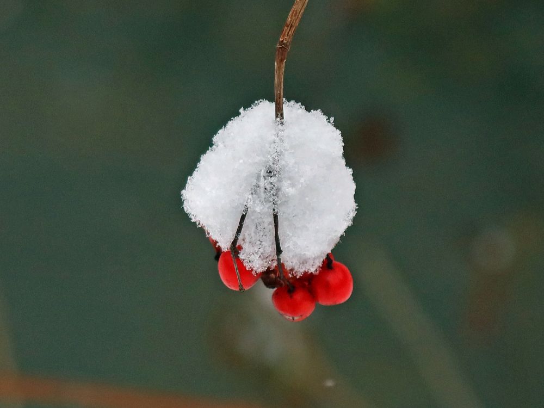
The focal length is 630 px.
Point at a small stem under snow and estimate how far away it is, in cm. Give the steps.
Pixel: (235, 248)
Edge pixels: (240, 291), (246, 204)
Apparent size = sqrt((246 - 240)**2 + (291 - 204)**2) = 87 px
Actual size ~ 1.5 cm
Distance from the camera = focal length * actual size / apparent size = 630 * 1.5 / 87 = 10.9 cm
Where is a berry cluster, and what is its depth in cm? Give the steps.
Pixel: (290, 285)
Edge pixels: (220, 274), (350, 294)
Apparent size = sqrt((350 - 220)**2 + (294 - 274)**2) = 132 px
Actual size ~ 2.6 cm
Distance from the camera = focal length * actual size / apparent size = 630 * 2.6 / 132 = 12.4 cm
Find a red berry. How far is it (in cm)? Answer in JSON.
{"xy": [294, 301], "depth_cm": 12.2}
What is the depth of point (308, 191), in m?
0.11
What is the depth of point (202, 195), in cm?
11.2
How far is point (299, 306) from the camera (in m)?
0.12
